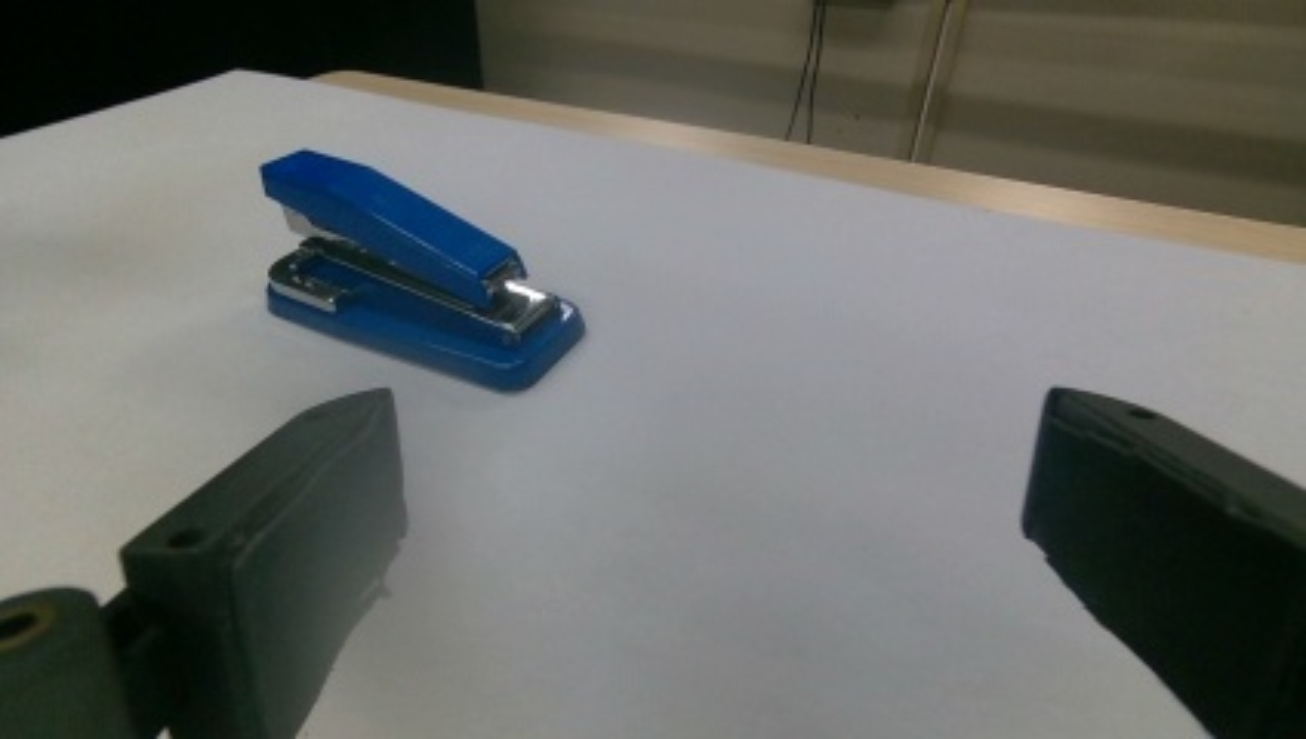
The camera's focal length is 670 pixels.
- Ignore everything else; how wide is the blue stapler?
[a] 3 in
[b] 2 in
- [b]
